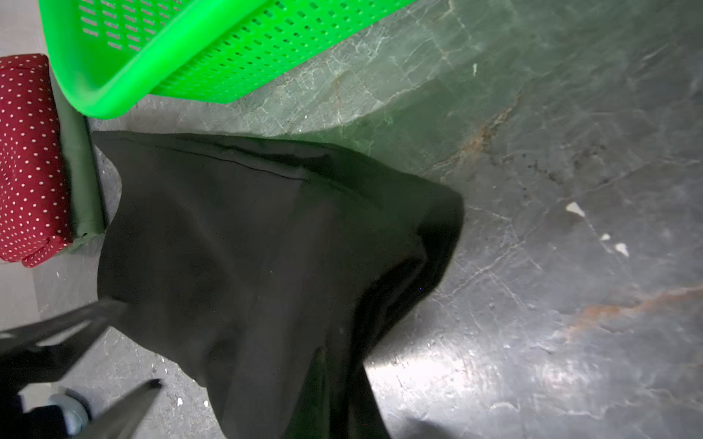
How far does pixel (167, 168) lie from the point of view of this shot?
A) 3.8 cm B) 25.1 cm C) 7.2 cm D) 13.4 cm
B
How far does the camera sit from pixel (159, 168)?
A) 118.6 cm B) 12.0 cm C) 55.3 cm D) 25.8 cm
D
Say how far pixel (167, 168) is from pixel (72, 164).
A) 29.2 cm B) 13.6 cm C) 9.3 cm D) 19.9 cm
D
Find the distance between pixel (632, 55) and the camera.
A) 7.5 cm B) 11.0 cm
B
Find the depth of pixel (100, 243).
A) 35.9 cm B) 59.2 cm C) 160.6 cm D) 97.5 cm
A
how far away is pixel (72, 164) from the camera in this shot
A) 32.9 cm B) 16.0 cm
A
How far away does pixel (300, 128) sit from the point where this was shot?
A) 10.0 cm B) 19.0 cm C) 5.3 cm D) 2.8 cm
B
